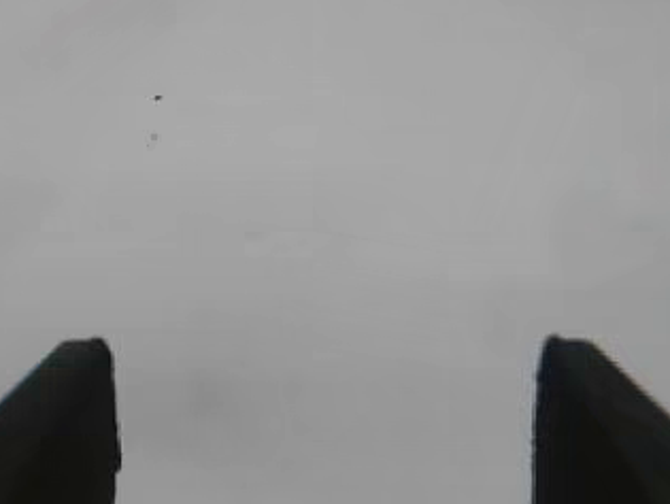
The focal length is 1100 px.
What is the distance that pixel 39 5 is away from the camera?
0.46 meters

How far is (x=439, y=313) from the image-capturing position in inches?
15.05

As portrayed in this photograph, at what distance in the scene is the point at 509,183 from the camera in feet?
1.34

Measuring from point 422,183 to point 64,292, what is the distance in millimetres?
135

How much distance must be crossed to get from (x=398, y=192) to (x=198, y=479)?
0.13m

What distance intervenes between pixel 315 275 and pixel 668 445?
0.29 meters

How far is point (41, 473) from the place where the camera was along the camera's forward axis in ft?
0.31

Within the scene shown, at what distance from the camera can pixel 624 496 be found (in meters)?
0.10

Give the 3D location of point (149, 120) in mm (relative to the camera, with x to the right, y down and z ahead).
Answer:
(-73, -52, 428)

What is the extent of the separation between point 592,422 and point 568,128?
32.9 centimetres

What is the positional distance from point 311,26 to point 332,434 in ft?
0.58

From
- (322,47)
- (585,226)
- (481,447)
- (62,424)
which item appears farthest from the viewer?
(322,47)

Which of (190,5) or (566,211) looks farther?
(190,5)

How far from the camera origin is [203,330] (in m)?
0.38

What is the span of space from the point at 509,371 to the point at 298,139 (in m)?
0.12

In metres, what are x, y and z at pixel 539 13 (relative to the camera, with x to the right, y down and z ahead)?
(0.085, -0.099, 0.451)

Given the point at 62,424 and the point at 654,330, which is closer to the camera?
the point at 62,424

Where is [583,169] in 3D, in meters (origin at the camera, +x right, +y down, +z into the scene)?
(0.093, -0.031, 0.411)

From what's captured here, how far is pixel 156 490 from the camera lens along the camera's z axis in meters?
0.35

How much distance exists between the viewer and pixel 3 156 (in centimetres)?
42.1

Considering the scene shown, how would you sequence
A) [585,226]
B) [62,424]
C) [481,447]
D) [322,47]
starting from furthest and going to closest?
1. [322,47]
2. [585,226]
3. [481,447]
4. [62,424]

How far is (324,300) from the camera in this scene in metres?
0.39

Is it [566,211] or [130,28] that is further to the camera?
[130,28]
